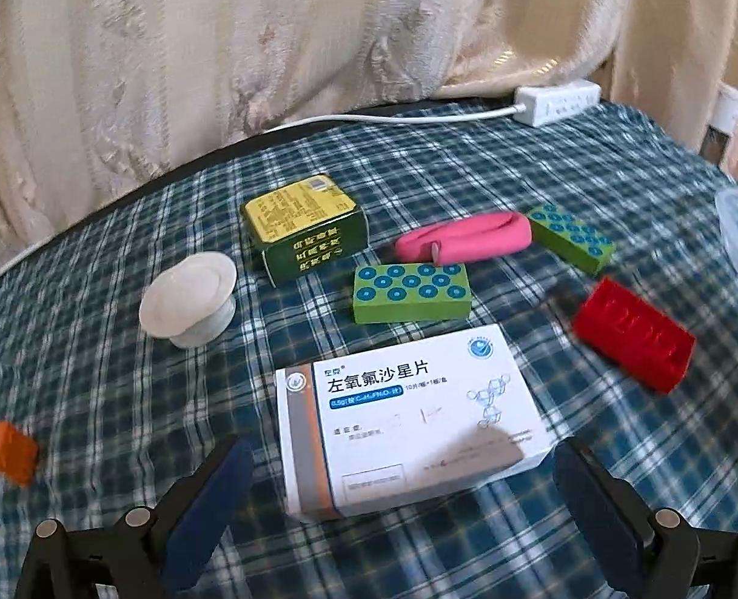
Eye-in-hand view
The red brick at <634, 341> appears at a camera distance of 5.7 inches.
Comparing the pink roll at <464, 241> and the white medicine box at <406, 423>, the more distant object is the pink roll.
The camera's distance to the green-and-yellow box at <306, 226> comes out to 8.3 inches.
Seen from the camera, the white cap at <188, 299> lies at a depth of 7.8 inches.
